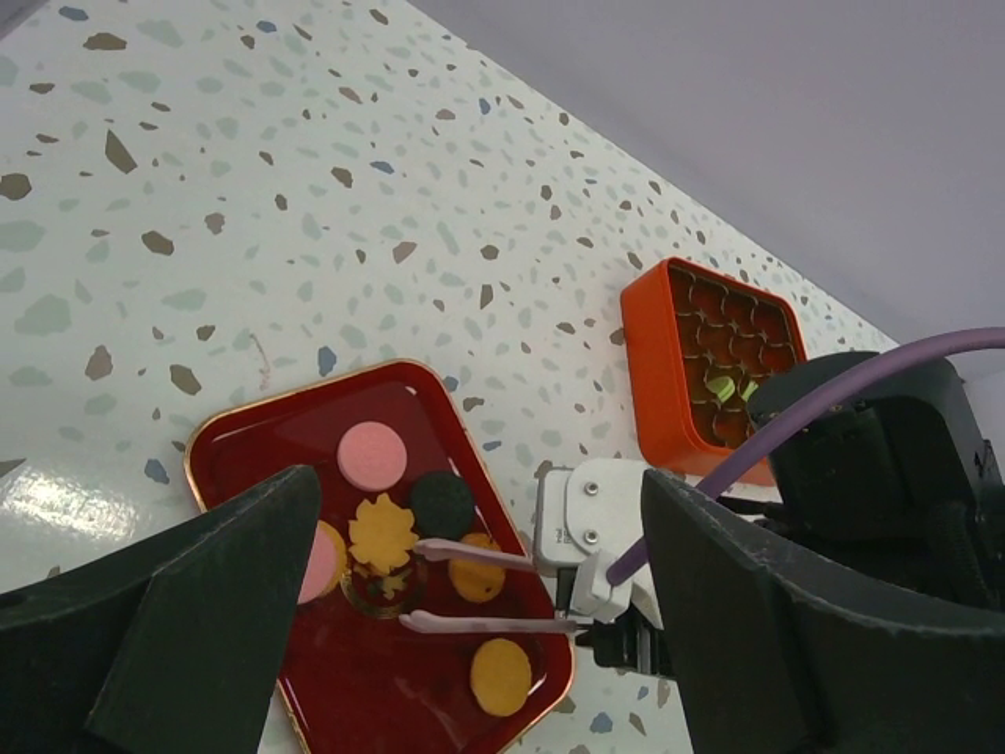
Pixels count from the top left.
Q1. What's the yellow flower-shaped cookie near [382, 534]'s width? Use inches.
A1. 1.5 in

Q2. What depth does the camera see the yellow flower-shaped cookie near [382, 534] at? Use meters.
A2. 0.360 m

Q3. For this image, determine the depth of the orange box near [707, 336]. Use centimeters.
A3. 55.8 cm

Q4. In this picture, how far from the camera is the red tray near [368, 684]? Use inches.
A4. 13.3 in

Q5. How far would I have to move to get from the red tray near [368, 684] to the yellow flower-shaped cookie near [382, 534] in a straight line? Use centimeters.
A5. 8.1 cm

